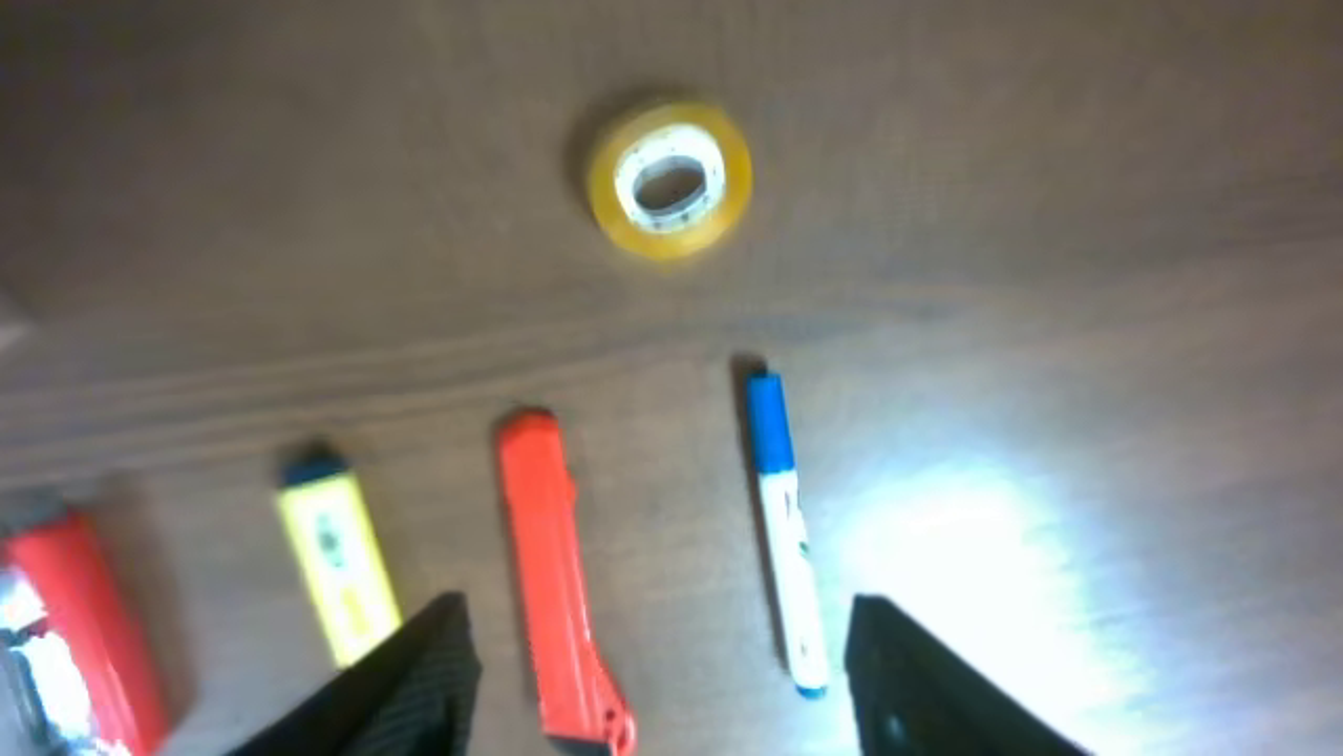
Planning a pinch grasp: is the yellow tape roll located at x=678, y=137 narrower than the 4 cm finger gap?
Nope

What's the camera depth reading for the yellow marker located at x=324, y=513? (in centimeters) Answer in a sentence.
Seen from the camera, the yellow marker located at x=324, y=513 lies at a depth of 25.2 cm.

